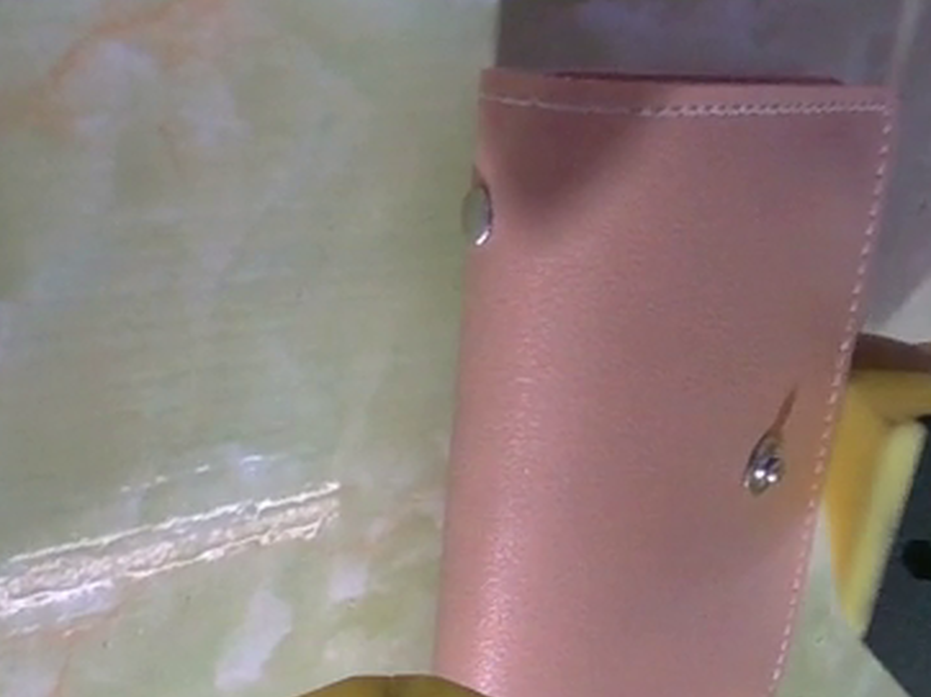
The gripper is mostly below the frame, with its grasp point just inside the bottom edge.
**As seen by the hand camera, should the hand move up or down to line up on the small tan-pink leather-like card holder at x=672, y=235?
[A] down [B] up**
[B]

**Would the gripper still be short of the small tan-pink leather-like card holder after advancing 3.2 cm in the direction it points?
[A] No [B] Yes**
[B]

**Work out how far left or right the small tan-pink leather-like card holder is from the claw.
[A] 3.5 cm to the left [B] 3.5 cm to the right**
[B]

